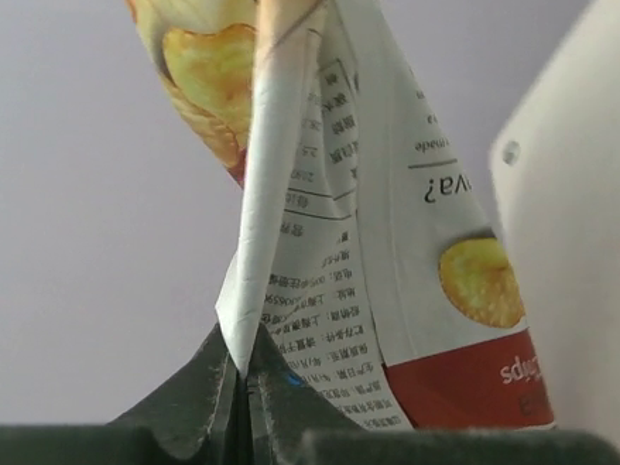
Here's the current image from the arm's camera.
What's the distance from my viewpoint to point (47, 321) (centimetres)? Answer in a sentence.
The distance between the lens and point (47, 321) is 35.8 centimeters.
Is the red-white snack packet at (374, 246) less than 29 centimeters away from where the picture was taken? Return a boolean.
True
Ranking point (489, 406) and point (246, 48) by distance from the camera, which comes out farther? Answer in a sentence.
Of point (489, 406) and point (246, 48), the one sitting further away is point (489, 406).
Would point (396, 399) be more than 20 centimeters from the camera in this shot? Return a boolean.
False
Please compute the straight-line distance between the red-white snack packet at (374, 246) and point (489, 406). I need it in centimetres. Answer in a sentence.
Measured in 3D, the distance from the red-white snack packet at (374, 246) to point (489, 406) is 5.7 centimeters.
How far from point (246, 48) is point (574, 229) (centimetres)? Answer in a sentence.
The estimated distance from point (246, 48) to point (574, 229) is 17.6 centimeters.
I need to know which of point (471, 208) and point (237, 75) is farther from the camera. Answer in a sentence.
Measured from the camera, the farther of point (471, 208) and point (237, 75) is point (471, 208).
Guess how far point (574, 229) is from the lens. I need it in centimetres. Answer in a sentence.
Point (574, 229) is at a depth of 23.9 centimeters.
